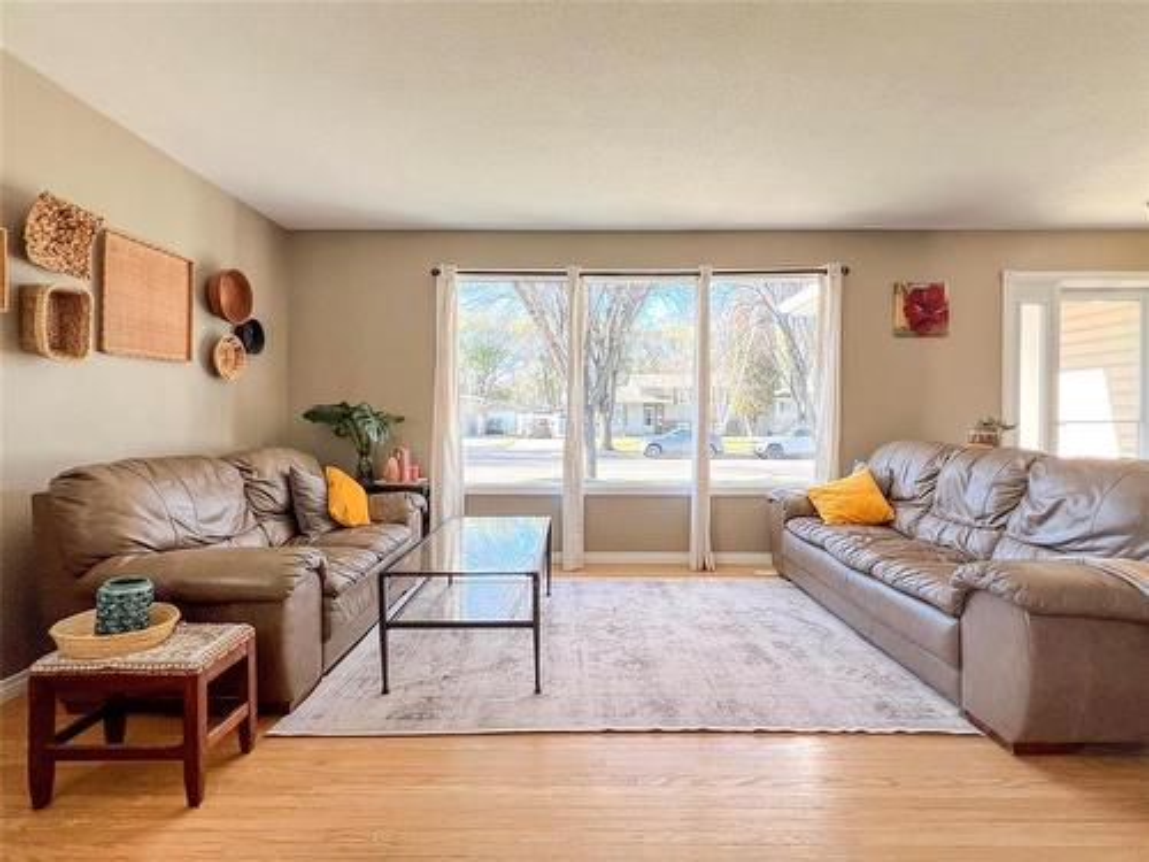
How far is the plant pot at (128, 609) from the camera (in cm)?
202.0
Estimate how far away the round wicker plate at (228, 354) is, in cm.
413.3
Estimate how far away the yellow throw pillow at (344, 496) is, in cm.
396.9
